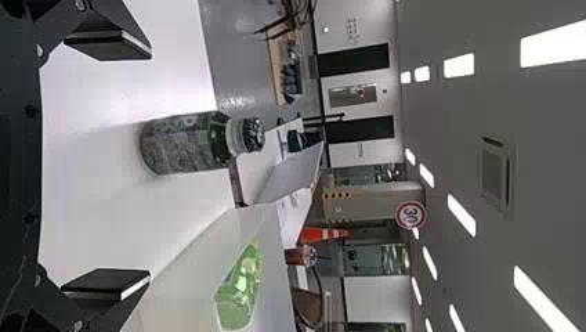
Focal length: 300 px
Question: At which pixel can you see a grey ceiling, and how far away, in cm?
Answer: <456, 125>, 482 cm

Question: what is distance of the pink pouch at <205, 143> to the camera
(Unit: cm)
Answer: This image doesn't seem to have a pink pouch in it.

